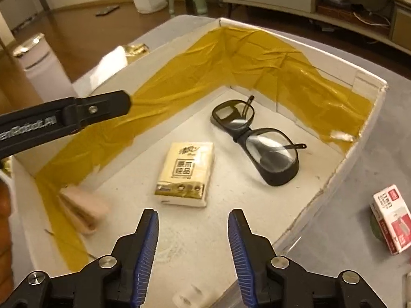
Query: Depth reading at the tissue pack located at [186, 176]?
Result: Roughly 10.1 inches.
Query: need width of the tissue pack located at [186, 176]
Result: It measures about 2.2 inches.
